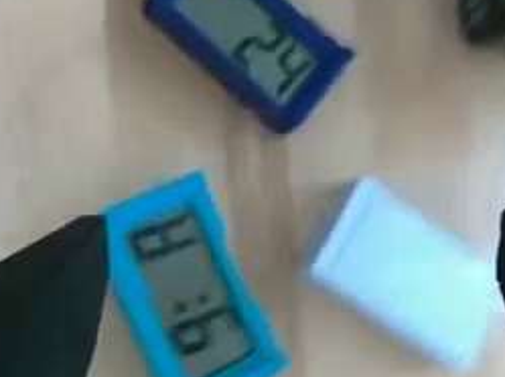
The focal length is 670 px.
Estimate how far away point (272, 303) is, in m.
0.206
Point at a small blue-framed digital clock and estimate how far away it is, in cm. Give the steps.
Location: (199, 323)
Endpoints: (131, 324), (240, 275)
Size in pixels = sqrt((240 - 131)^2 + (324 - 275)^2) = 120 px
True size: about 3.3 cm
Distance = focal length * true size / size in pixels = 670 * 3.3 / 120 = 18.4 cm
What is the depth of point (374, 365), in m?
0.214
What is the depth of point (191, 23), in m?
0.202
